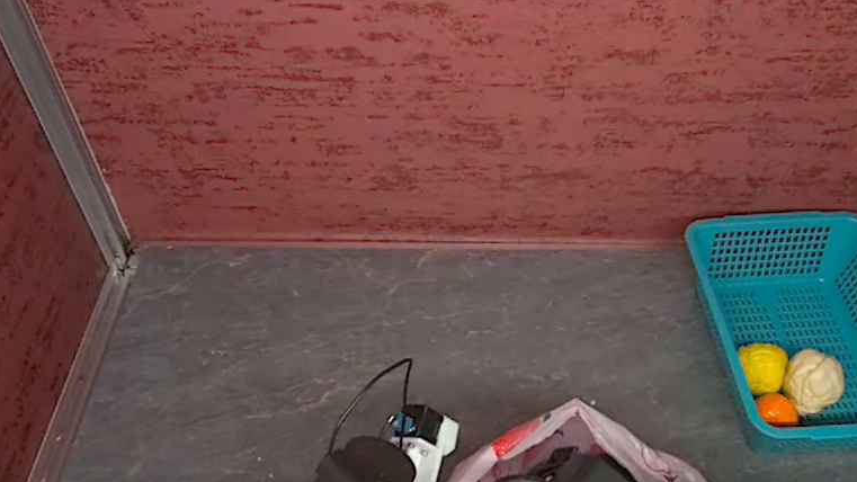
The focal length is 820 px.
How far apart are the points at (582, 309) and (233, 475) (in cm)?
52.6
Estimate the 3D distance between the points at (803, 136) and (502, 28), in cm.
44.9
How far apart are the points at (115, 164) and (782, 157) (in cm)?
94.5
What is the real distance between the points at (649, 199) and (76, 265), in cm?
83.9
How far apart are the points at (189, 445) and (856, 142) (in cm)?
97.5
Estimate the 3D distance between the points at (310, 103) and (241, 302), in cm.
30.1
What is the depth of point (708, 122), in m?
1.10
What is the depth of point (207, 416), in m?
1.05
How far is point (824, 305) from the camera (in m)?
1.17
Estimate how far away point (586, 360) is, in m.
1.11
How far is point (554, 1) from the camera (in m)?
0.96
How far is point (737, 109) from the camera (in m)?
1.08
